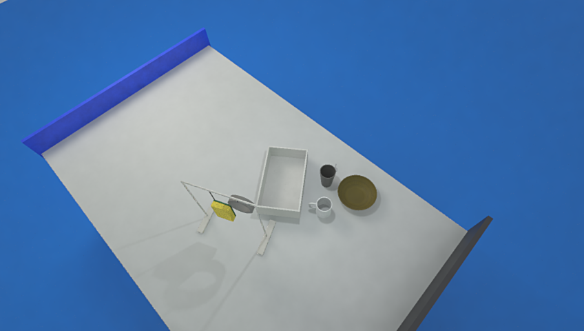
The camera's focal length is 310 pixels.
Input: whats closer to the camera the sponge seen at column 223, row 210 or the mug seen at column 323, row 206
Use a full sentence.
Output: Comparing the sponge seen at column 223, row 210 and the mug seen at column 323, row 206, the smaller distance from the camera belongs to the sponge.
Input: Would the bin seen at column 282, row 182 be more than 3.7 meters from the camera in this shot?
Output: no
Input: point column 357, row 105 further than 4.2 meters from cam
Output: no
